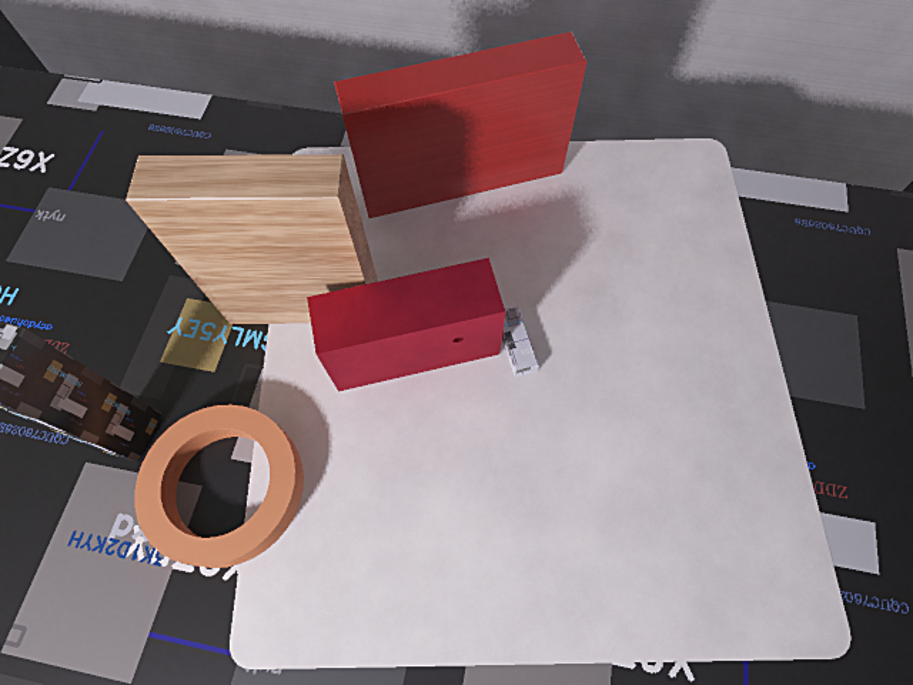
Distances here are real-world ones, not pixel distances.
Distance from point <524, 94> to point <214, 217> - 24.4 cm
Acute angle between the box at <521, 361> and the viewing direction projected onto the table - 13 deg
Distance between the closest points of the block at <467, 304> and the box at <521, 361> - 0.5 cm
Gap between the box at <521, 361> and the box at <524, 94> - 12.5 cm
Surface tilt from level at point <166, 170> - 0 deg
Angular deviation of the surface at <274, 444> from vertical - 90 deg
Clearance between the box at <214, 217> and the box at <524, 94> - 7.1 cm
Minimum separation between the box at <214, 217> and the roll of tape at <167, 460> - 7.7 cm
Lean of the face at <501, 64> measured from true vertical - 90 deg
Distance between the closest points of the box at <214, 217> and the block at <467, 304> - 0.6 cm
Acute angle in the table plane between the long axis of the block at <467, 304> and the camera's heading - 78 deg
